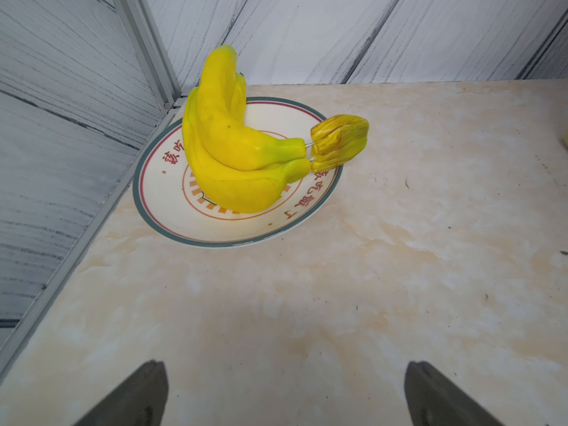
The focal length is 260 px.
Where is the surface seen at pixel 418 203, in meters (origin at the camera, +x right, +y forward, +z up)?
(0.117, 0.230, 0.007)

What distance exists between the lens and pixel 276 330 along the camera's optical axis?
17.2 centimetres

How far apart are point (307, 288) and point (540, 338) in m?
0.15

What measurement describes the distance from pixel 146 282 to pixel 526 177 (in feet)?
1.11

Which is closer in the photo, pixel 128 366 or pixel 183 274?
pixel 128 366

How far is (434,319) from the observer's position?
17.2 centimetres

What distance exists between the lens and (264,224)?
209mm

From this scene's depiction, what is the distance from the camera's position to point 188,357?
16.5cm

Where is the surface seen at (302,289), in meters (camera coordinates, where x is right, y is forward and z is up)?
(0.013, 0.188, -0.053)

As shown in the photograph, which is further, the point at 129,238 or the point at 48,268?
the point at 48,268

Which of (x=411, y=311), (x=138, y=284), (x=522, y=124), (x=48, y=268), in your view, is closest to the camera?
(x=411, y=311)

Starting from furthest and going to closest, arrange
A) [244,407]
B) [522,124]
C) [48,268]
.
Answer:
[522,124] → [48,268] → [244,407]

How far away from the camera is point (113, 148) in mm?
330

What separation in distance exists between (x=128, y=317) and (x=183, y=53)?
0.31 metres

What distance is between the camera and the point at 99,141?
1.028 ft

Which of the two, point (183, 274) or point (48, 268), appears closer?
point (183, 274)

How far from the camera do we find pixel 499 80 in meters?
0.34

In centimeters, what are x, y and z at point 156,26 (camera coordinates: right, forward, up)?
(-15.9, 32.7, 21.6)

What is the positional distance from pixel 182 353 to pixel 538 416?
207 millimetres

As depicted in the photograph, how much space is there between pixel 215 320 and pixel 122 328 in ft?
0.22

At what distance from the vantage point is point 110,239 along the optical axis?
228mm

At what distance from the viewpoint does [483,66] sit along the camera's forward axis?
34.3cm
